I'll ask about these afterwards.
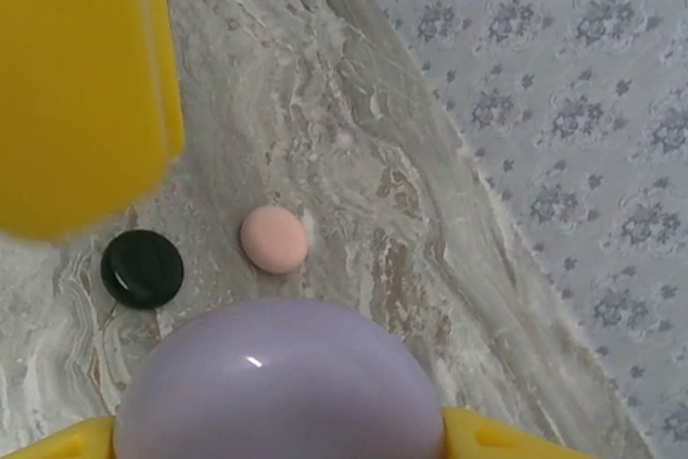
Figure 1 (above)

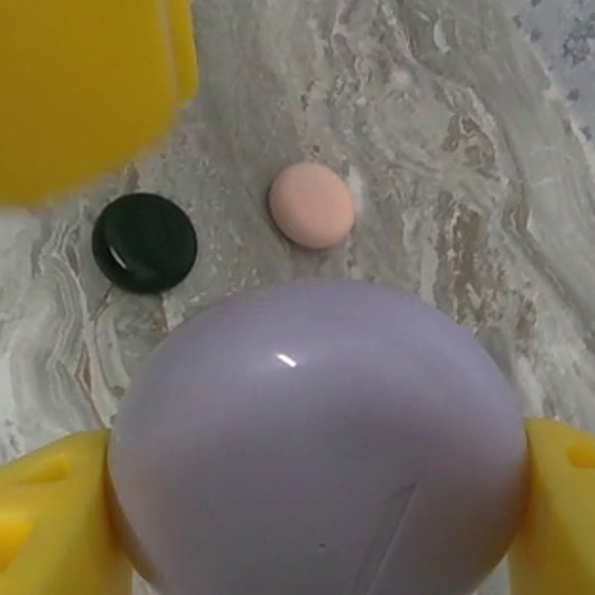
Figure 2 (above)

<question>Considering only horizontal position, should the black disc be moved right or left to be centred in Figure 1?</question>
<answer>Right</answer>
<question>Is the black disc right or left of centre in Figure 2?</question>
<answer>Left</answer>
